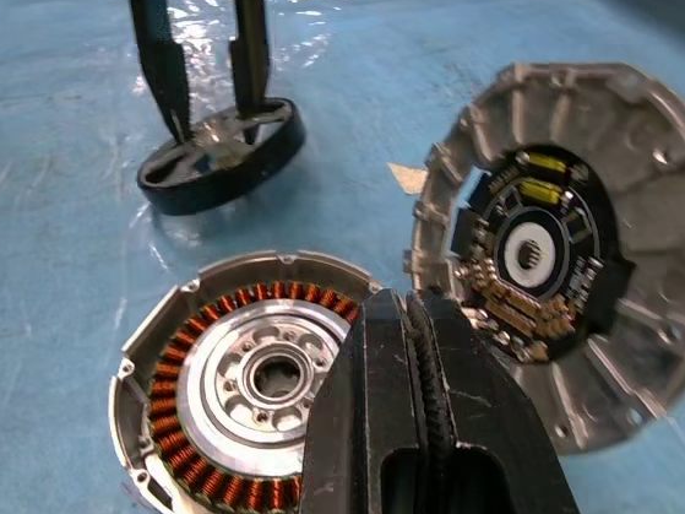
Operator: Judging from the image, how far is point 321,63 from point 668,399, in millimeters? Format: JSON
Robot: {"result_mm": 324}
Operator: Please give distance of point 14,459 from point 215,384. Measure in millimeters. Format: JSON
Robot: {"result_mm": 73}
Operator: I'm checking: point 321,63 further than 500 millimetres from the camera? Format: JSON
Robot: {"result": false}
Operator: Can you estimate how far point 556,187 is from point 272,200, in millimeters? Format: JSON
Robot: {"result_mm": 158}
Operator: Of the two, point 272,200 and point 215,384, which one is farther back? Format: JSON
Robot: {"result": "point 272,200"}
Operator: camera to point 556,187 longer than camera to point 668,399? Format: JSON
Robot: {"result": true}
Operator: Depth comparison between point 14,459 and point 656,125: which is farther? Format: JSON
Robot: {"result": "point 14,459"}
